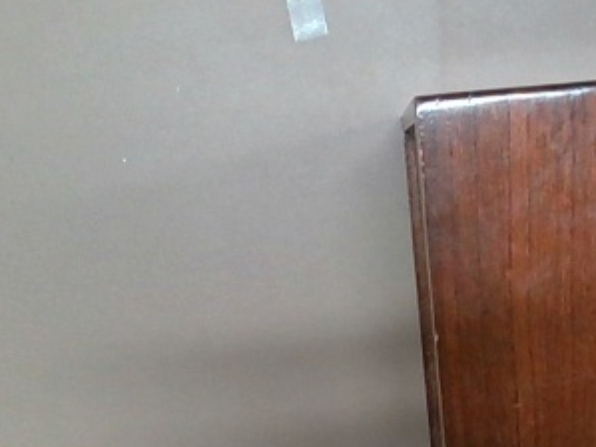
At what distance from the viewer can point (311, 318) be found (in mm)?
578

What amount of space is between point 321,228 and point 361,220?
0.03m

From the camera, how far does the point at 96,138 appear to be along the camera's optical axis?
1.905 ft

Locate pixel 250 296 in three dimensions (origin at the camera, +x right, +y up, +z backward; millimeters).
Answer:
(-34, -55, -580)

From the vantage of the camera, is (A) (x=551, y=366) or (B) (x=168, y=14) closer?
(A) (x=551, y=366)

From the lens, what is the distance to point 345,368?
57.9 centimetres

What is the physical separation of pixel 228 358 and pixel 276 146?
161 mm

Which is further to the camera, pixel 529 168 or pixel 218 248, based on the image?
pixel 218 248

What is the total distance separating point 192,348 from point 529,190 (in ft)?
1.05

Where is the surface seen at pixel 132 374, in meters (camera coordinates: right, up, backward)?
(-0.123, -0.114, -0.594)

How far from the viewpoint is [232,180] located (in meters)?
0.57

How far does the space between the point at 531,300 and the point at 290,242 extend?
0.816ft

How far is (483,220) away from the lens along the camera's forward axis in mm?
354

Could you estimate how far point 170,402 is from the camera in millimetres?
593

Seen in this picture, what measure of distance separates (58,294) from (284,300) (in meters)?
0.17

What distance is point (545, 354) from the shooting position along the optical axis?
35.6 cm

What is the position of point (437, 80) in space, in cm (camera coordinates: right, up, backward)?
(10.0, 10.1, -55.5)

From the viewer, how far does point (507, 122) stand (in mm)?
350

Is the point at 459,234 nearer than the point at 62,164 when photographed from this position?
Yes

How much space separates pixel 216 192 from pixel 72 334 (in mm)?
152

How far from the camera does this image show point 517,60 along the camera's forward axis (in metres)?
0.55
